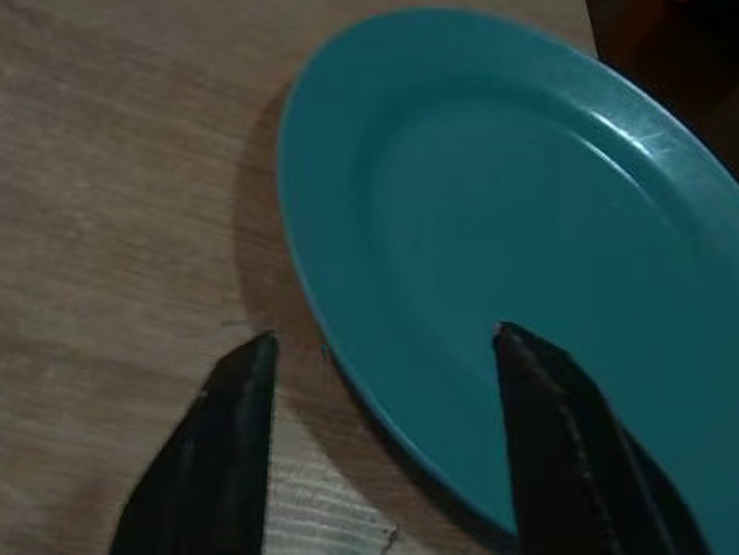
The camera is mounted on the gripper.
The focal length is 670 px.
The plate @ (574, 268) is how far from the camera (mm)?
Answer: about 234 millimeters
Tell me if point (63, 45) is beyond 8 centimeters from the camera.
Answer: yep
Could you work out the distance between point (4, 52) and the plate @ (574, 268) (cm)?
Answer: about 19.4 centimeters
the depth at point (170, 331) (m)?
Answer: about 0.160 meters
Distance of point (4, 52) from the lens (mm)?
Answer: about 179 millimeters
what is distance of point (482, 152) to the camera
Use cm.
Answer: about 24.4 centimeters
